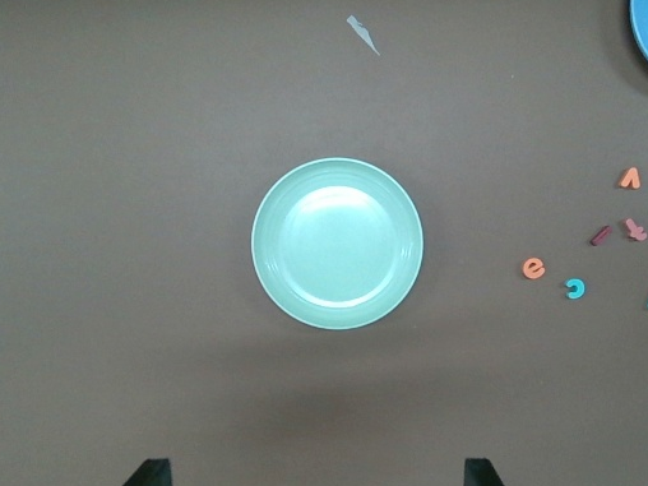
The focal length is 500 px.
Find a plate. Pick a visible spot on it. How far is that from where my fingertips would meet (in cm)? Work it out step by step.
Where the fingertips would meet: pixel (319, 469), depth ≈ 16.4 cm
Plate: pixel (337, 237), depth ≈ 58.7 cm
Forward = object depth - fingertip depth = 58.7 - 16.4 = 42.3 cm
Right of the fingertips ≈ -0.6 cm
Down from the fingertips ≈ -11.5 cm
Straight-line distance = √(forward² + right² + down²) = √(42.3² + (-0.6)² + (-11.5)²) = 43.8 cm
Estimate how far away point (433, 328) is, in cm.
61.1
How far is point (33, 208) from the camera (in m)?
0.577
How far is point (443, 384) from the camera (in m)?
0.620
